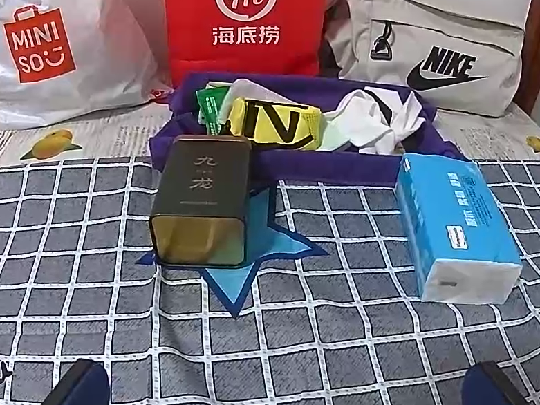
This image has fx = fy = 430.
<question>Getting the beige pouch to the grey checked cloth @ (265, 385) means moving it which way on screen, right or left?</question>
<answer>left</answer>
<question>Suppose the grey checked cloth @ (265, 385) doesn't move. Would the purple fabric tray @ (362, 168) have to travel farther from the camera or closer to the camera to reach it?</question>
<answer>closer</answer>
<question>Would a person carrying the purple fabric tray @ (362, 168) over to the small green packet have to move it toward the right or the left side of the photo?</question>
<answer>left</answer>
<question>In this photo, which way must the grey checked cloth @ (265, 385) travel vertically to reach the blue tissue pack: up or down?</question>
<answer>up</answer>
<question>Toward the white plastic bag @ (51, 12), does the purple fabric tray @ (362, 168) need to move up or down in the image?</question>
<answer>up</answer>
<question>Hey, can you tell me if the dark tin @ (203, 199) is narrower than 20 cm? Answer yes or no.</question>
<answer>yes</answer>
